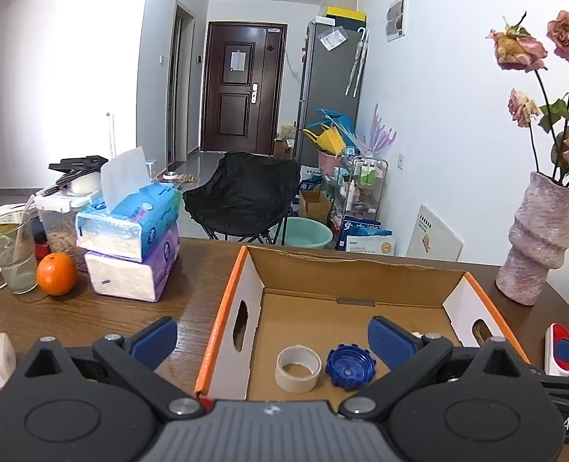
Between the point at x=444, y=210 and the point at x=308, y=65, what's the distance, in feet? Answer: 6.7 feet
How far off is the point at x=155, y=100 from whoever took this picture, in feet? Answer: 8.6 feet
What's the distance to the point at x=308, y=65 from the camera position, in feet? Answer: 8.3 feet
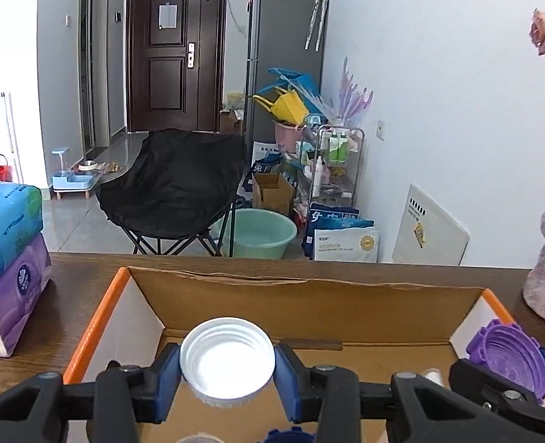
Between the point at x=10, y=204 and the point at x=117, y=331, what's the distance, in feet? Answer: 0.5 feet
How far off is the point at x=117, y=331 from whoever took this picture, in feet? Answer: 0.8 feet
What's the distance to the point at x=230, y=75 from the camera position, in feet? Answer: 13.7 feet
